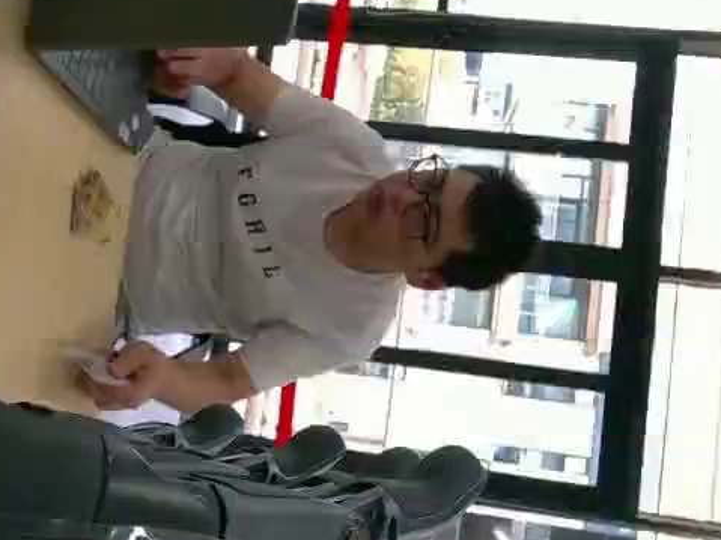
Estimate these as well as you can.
**The surface at [643, 351] and the surface at [285, 0]: which of them is farther from the lens?
[A] the surface at [643, 351]
[B] the surface at [285, 0]**
A

**From this vantage point, how far off is the surface at [559, 354]?
[A] 356 cm
[B] 250 cm**
A

**the depth at the surface at [569, 262]?
[A] 197 cm
[B] 356 cm**
B

